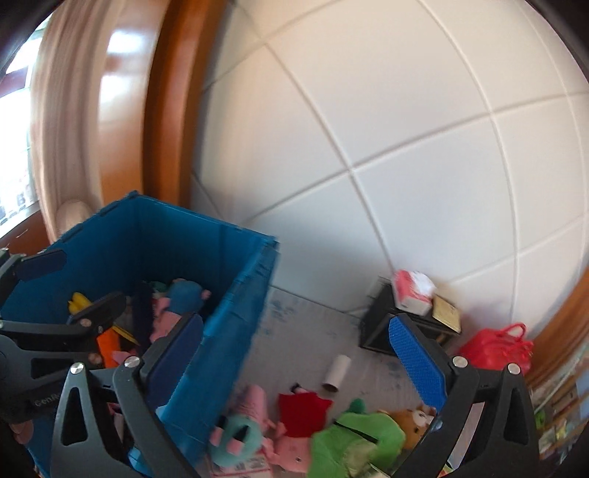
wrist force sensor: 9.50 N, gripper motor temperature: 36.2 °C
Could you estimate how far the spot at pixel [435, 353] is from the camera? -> 7.0 centimeters
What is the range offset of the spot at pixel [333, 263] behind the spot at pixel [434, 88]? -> 29.5 centimeters
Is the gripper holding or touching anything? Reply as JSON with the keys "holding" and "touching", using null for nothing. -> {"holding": null, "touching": null}
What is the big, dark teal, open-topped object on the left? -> A storage bin
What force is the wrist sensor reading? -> 9.50 N
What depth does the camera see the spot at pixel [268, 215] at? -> 60.8 centimeters
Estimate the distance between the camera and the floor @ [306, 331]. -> 60.5 centimeters
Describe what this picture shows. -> A robot gripper's black fingers reach over a floor scattered with soft toys and other items, beside an open bin with more things inside, in front of a white panelled wall.
